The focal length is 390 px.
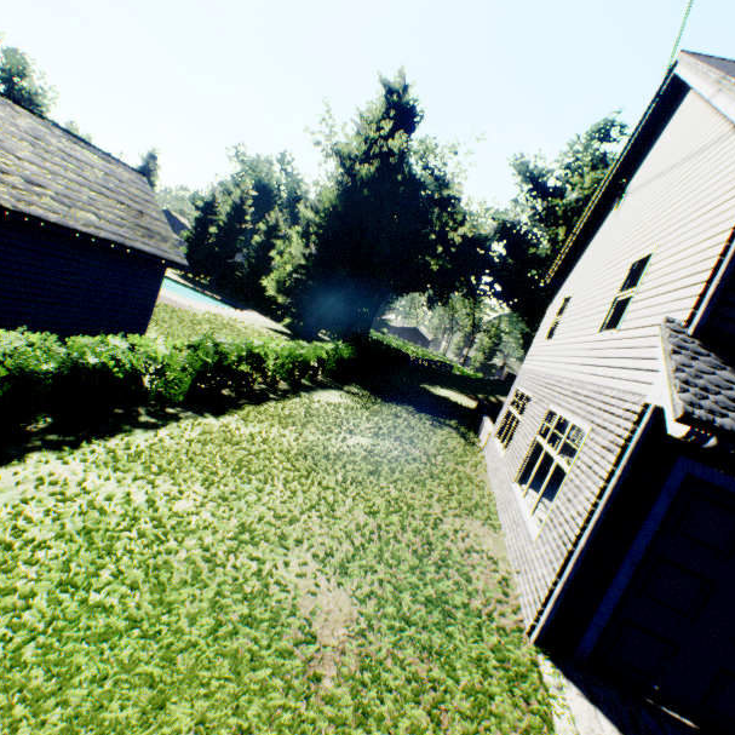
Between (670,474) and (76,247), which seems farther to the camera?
(76,247)

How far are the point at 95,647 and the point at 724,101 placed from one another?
9.68 m

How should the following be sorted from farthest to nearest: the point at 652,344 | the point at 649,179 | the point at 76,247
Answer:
1. the point at 76,247
2. the point at 649,179
3. the point at 652,344

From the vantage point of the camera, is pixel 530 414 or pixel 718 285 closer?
pixel 718 285

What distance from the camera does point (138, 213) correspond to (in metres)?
11.7

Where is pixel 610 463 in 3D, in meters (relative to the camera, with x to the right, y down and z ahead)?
(3.10, 1.22, 5.02)

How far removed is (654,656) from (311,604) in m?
4.38

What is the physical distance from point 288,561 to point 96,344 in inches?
247

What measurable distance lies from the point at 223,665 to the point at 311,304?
31.8 metres

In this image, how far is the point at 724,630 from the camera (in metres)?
4.79

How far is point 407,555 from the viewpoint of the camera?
6049 millimetres

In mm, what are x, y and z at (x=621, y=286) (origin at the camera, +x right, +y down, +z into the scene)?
(4884, -1561, 7541)

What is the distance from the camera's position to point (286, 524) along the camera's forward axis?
6.12m

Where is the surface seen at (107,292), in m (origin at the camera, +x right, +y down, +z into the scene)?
(-7.33, -2.11, 10.75)

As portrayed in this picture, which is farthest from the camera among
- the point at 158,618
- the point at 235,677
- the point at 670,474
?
the point at 670,474

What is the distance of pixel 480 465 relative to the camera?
1262 cm

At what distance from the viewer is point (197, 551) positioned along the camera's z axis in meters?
5.02

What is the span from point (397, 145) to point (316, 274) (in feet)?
42.2

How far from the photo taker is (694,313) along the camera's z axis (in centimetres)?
471

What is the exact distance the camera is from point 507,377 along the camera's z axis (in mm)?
72311

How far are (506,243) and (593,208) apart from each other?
4101 cm

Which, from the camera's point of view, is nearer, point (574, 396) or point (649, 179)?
point (574, 396)

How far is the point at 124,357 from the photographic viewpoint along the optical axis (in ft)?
26.7
